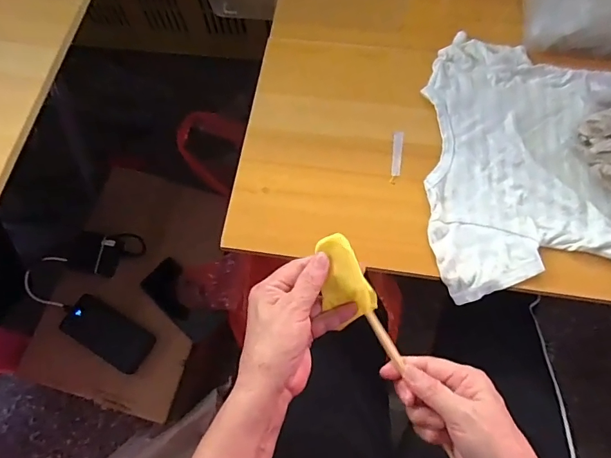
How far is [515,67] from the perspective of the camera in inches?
21.04

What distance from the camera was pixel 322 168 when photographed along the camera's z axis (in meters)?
0.50

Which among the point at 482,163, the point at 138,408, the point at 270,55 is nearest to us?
the point at 482,163

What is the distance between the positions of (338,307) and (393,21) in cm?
41.6

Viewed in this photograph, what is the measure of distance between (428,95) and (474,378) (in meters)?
0.33

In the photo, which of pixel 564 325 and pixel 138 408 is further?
pixel 564 325

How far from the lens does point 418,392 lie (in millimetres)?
356

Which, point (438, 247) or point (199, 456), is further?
point (438, 247)

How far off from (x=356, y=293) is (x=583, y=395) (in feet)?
2.53

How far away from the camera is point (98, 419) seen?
0.88 metres

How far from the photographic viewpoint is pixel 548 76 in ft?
1.75

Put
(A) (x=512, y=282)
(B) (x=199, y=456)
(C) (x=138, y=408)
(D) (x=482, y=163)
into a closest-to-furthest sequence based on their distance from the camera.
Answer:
(B) (x=199, y=456), (A) (x=512, y=282), (D) (x=482, y=163), (C) (x=138, y=408)

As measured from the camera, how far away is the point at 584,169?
0.49m

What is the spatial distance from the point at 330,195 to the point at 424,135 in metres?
0.14

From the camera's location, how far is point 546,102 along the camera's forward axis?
52.2 centimetres

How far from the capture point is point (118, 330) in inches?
29.54

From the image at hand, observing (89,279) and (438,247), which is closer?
(438,247)

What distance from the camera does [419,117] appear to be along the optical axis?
1.699 ft

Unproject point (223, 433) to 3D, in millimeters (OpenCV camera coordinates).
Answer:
(-60, 148, 310)

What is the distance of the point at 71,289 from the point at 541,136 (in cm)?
78.3

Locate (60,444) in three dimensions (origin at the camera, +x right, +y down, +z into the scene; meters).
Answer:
(-0.501, 0.441, 0.878)

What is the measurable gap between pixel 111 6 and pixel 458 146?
95.6 centimetres

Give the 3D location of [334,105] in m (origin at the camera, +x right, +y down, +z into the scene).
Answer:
(0.035, -0.150, 0.522)
